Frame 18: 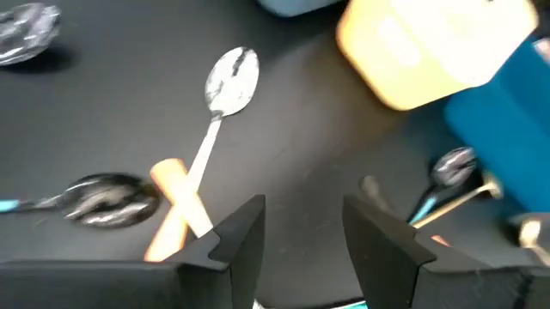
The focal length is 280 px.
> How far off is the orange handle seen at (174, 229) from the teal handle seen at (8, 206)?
Going straight from the teal handle seen at (8, 206) to the orange handle seen at (174, 229) covers 3.6 in.
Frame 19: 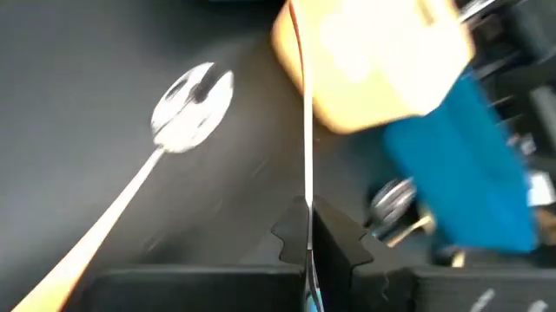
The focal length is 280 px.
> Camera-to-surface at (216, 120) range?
The depth of the surface at (216, 120) is 7.5 in.
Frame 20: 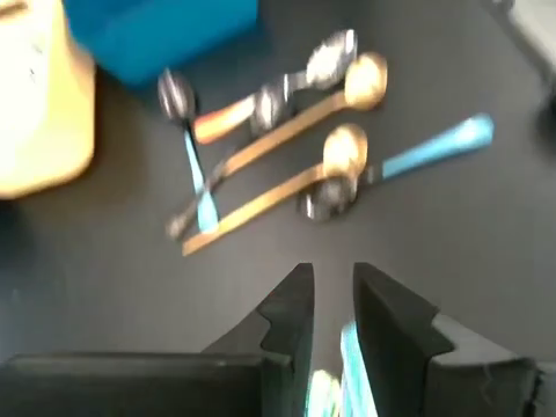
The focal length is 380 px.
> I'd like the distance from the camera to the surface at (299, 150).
The z-distance from the camera to the surface at (299, 150) is 13.1 in.
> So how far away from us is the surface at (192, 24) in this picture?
Along the camera's viewing axis, the surface at (192, 24) is 14.8 in out.
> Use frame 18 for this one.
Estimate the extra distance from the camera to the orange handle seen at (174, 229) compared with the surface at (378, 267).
The depth gap between the surface at (378, 267) and the farther orange handle seen at (174, 229) is 4.3 in.
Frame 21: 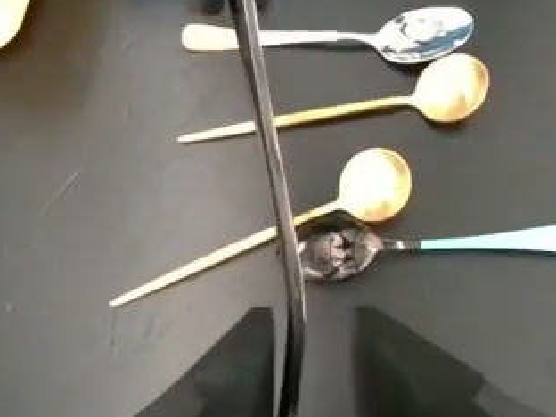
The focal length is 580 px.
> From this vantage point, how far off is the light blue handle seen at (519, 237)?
From the viewpoint of this photo, the light blue handle seen at (519, 237) is 11.8 in away.
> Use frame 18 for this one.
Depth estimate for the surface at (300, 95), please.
The camera is separated from the surface at (300, 95) by 10.2 in.
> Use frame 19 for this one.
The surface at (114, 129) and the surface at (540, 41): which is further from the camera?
In terms of distance to the camera, between the surface at (114, 129) and the surface at (540, 41) the larger belongs to the surface at (540, 41).
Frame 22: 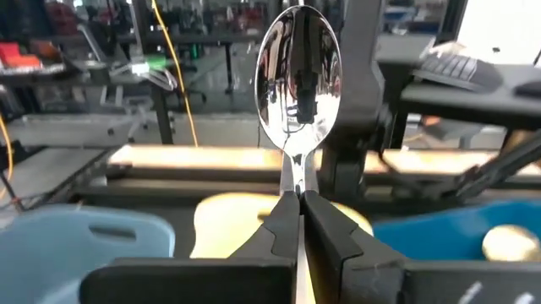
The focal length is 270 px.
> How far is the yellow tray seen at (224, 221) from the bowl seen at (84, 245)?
Between the yellow tray seen at (224, 221) and the bowl seen at (84, 245), the distance is 5.0 in.
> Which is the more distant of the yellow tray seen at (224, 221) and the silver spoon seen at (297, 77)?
Between the yellow tray seen at (224, 221) and the silver spoon seen at (297, 77), the object deeper in the scene is the yellow tray.
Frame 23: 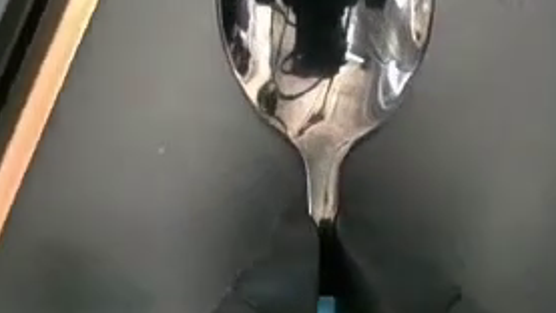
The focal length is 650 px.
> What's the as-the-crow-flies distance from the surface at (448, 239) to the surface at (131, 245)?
The straight-line distance between the surface at (448, 239) and the surface at (131, 245) is 2.0 in.
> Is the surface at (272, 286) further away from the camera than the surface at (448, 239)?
no
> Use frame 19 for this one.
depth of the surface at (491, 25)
Seen from the camera, the surface at (491, 25) lies at a depth of 13.7 in.
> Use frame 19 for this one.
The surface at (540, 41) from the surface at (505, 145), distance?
Going straight from the surface at (540, 41) to the surface at (505, 145) covers 4.9 in.
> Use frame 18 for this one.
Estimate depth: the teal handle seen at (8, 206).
Judging by eye, the teal handle seen at (8, 206) is 6.2 in from the camera.
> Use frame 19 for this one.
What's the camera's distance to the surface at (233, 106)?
Seen from the camera, the surface at (233, 106) lies at a depth of 8.0 in.
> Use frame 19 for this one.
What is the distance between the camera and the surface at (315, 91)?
The z-distance from the camera to the surface at (315, 91) is 9.1 in.
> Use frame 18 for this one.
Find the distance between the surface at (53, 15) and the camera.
The picture puts the surface at (53, 15) at a depth of 7.0 in.
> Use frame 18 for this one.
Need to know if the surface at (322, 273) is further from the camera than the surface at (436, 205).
no
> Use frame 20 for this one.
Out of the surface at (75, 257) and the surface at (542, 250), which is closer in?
In the comparison between the surface at (75, 257) and the surface at (542, 250), the closer to the camera is the surface at (542, 250).
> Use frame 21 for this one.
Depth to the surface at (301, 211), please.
From where the picture was taken, the surface at (301, 211) is about 12.6 in away.
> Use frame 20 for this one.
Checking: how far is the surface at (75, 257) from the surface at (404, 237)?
Measured in 3D, the distance from the surface at (75, 257) to the surface at (404, 237) is 11.4 in.
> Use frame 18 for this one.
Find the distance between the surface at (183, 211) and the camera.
The picture puts the surface at (183, 211) at a depth of 7.4 in.
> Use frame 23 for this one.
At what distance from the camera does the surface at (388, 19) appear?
The picture puts the surface at (388, 19) at a depth of 3.9 in.
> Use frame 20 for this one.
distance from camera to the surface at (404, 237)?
Measured from the camera, the surface at (404, 237) is 11.1 in away.
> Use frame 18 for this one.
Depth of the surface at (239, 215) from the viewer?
The surface at (239, 215) appears at a camera distance of 3.3 in.
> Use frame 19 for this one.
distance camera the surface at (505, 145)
The range from the camera to the surface at (505, 145) is 13.2 in.
